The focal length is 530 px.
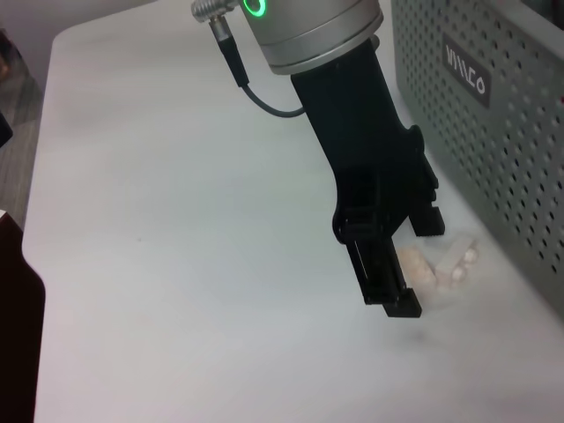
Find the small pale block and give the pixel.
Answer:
(419, 266)

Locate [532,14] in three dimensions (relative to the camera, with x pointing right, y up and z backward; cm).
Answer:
(9.8, 8.0, -21.6)

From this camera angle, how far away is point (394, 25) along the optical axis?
397mm

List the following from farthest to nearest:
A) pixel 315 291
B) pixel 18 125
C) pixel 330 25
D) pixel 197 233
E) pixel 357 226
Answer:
pixel 18 125
pixel 197 233
pixel 315 291
pixel 357 226
pixel 330 25

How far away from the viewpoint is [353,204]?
0.781 feet

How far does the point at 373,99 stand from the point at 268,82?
306mm

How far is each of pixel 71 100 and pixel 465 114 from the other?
0.423 m

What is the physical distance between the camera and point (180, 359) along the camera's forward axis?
327mm

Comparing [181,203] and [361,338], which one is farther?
[181,203]

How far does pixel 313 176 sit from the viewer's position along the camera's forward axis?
1.349 feet

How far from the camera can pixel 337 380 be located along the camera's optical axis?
11.71 inches

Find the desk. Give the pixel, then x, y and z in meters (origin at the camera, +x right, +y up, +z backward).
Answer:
[177,219], at (-0.085, -0.004, -0.410)

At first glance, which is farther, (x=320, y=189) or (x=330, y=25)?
(x=320, y=189)

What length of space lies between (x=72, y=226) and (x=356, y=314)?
24.5 centimetres

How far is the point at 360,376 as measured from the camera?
0.972ft

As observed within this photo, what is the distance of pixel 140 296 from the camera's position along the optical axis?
367 millimetres

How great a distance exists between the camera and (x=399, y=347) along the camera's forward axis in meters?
0.303

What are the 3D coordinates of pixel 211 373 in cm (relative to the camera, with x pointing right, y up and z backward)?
(-4.5, -9.4, -31.7)

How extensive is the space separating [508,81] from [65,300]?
31.4 cm
